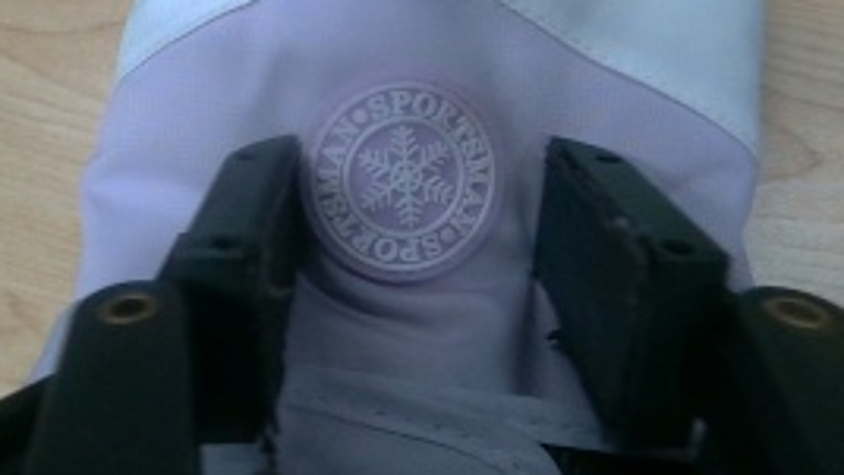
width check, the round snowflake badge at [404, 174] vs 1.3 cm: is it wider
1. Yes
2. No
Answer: 1
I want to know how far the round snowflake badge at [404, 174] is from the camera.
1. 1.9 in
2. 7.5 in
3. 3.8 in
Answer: 3
